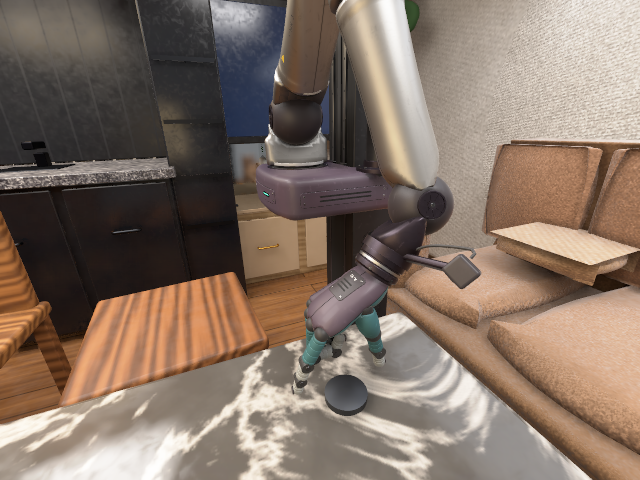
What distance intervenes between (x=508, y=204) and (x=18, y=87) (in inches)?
112.77

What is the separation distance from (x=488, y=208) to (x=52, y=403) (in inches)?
89.08

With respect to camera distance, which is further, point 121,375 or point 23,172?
point 23,172

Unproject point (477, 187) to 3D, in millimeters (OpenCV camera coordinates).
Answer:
(1069, -356, 1975)

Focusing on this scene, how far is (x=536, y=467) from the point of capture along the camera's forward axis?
298 mm

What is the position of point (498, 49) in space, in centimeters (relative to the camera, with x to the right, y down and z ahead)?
(104.5, -111.5, 170.4)

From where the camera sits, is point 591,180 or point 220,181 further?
point 220,181

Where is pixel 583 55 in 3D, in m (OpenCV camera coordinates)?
(1.219, -0.853, 1.346)

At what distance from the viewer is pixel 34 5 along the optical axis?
1.669 metres

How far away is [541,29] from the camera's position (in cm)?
148.6

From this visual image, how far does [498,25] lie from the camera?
168.3 cm

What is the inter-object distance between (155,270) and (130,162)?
2.383 feet

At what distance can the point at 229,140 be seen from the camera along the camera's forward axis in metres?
2.080

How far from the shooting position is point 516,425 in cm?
34.0

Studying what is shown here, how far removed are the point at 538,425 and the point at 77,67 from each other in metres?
2.782

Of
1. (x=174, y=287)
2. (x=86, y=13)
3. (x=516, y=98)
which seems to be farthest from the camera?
(x=86, y=13)

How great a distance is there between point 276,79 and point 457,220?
1.992m

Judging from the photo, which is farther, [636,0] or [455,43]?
[455,43]

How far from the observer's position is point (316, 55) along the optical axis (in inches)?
18.20

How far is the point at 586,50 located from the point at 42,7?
2.887 metres

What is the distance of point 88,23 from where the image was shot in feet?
5.821

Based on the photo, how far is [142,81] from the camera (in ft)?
6.431

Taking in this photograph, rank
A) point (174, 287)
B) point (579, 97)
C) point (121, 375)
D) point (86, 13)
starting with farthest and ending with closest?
point (86, 13) → point (579, 97) → point (174, 287) → point (121, 375)
